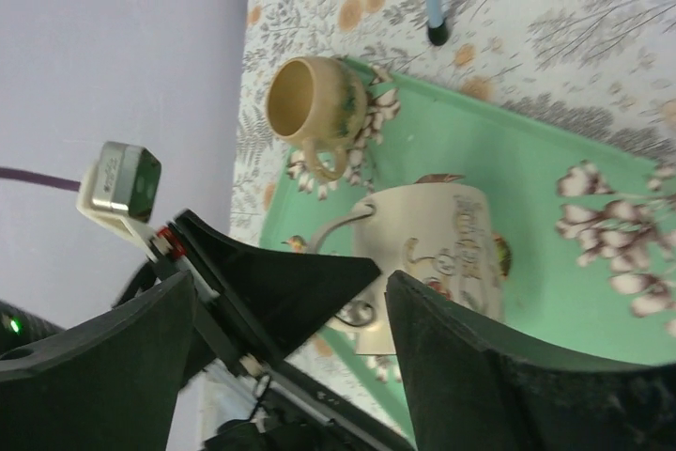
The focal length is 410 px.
Operator: Compared to the green tray at (596, 279), which way vertically is the mug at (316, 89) in the image, down or up?
A) down
B) up
Robot: B)
Operator: If the mug stays put, which way does the green tray at (596, 279) go to reach it, right or left?
A) left
B) right
Robot: A)
